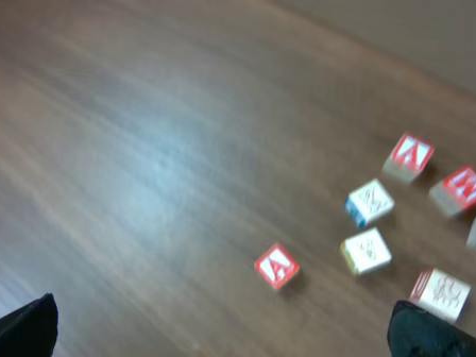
how much to nudge the hand left or right for the Z-marked cube located at (440,293)
Answer: right by 0.183 m
What distance along the pointing axis separates the jaws from the Z-marked cube located at (440,293)?
Answer: 0.156 m
